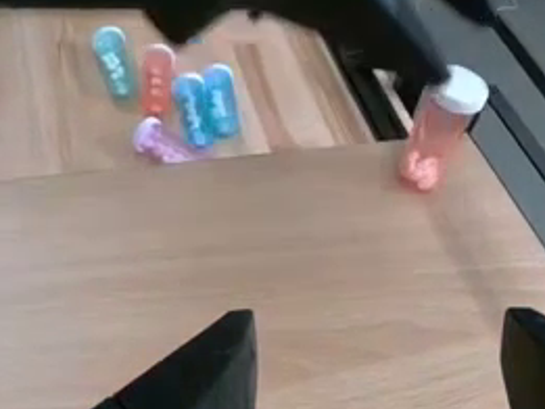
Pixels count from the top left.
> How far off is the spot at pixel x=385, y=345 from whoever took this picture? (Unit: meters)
0.27
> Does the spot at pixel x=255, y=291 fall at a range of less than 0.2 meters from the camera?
No
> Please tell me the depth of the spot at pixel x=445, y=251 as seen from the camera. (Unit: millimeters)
312
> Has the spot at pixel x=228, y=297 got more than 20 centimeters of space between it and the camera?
Yes
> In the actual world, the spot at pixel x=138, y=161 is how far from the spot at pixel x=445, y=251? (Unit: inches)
11
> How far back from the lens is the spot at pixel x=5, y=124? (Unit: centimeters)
51
